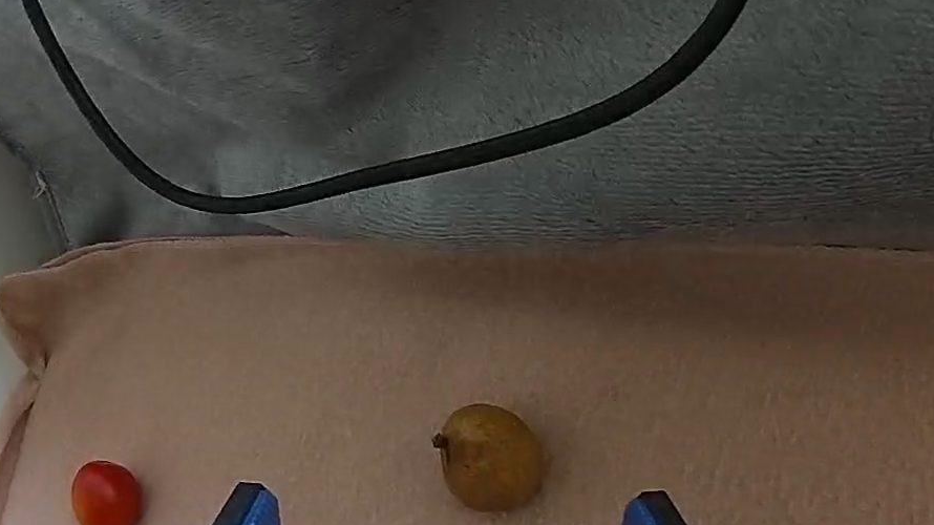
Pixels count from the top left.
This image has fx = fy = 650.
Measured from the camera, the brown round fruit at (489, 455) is 0.158 m away.
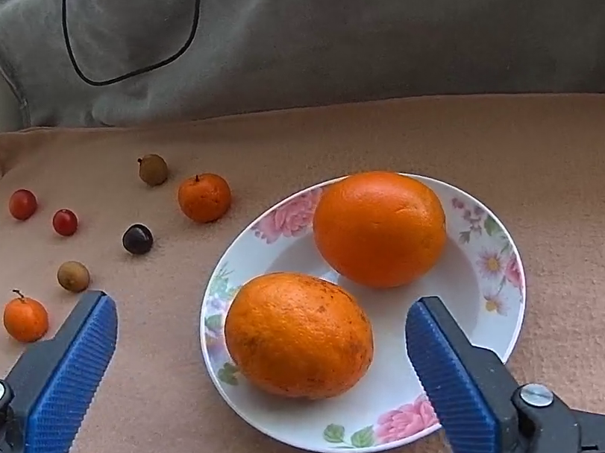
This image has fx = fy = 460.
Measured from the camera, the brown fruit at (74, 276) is 0.343 m away.
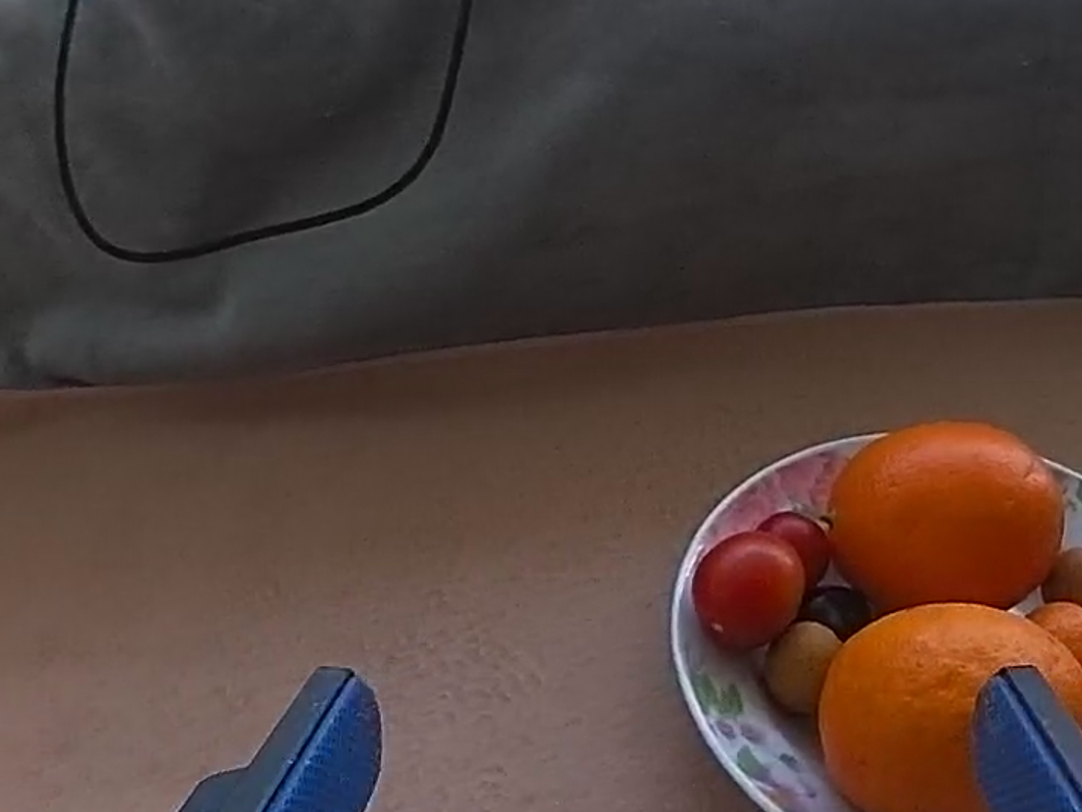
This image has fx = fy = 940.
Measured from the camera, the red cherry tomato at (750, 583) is 0.253 m away.
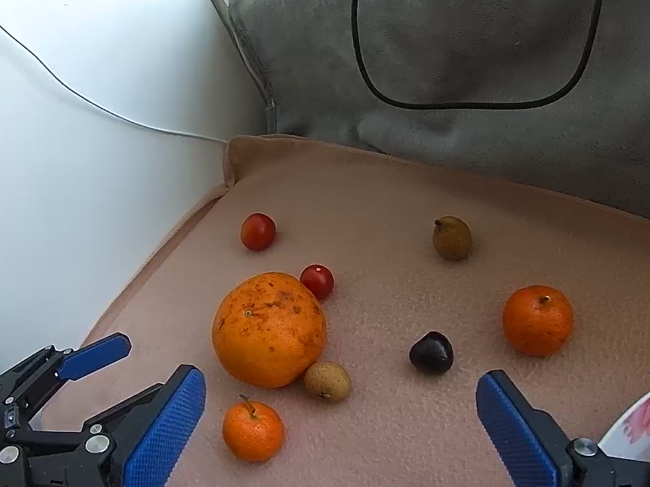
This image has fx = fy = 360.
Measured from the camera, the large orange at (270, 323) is 0.198 m away.
